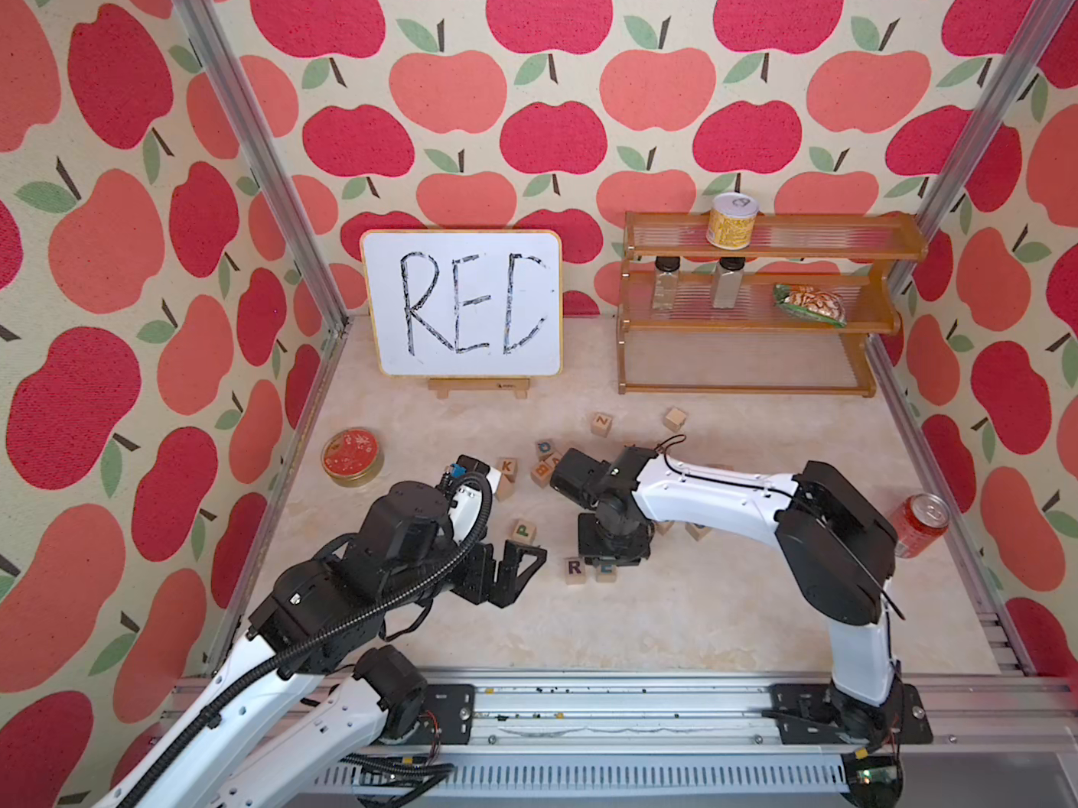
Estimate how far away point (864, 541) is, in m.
0.517
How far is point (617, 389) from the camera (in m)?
1.105
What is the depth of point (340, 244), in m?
1.122
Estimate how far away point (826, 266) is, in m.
1.173
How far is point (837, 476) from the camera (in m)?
0.527
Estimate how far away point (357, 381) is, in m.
1.141
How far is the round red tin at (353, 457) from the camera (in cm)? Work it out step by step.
Physical size ≈ 10.2 cm
Opposite edges: (324, 468), (382, 446)
Apparent size = √((382 − 324)² + (468 − 446)²) = 62 px
Focal length ≈ 560 px
Distance from the camera = focal length × physical size / apparent size = 560 × 10.2 / 62 = 92.1 cm
